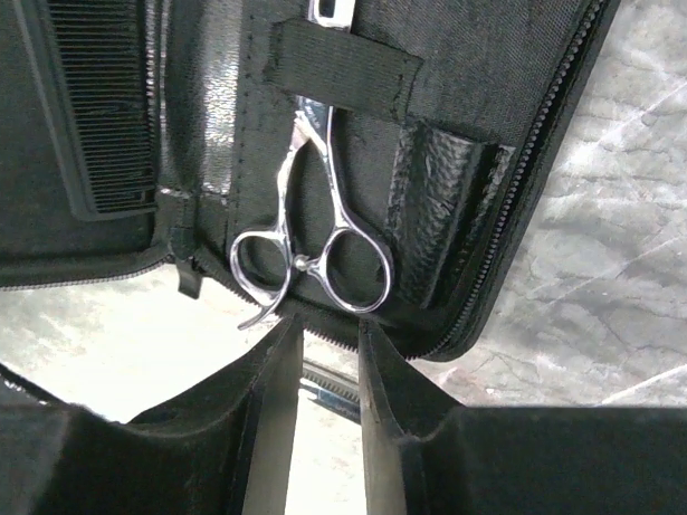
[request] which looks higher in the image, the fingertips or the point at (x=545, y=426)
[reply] the fingertips
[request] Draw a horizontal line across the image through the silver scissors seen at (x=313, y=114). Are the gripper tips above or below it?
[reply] below
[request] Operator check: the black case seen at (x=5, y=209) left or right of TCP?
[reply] left
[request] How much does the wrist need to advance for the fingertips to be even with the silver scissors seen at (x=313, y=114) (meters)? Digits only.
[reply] 0.045
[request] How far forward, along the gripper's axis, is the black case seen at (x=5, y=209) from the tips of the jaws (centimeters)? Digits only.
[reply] 2.7
